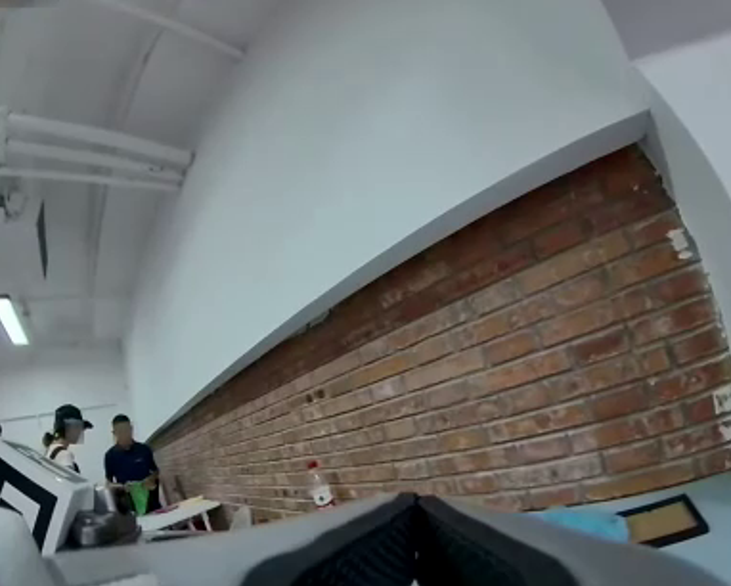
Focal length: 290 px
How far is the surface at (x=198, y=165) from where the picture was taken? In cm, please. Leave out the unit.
161.3

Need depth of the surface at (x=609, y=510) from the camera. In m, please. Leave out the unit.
0.332

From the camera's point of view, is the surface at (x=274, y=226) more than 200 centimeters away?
no

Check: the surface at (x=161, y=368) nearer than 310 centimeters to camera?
yes

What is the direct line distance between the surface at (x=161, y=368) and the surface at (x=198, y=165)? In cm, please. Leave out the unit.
141.1

